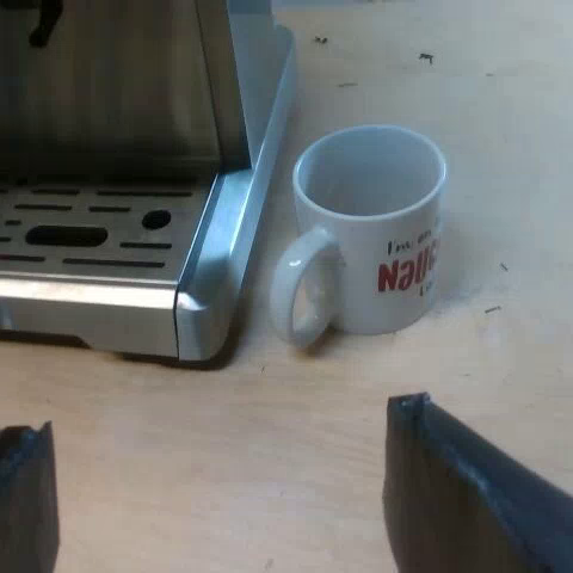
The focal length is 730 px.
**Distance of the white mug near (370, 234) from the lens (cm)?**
About 38.2 centimetres.

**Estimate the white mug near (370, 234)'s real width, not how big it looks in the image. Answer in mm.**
roughly 81 millimetres

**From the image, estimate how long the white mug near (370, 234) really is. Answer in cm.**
Maybe 12.3 centimetres.

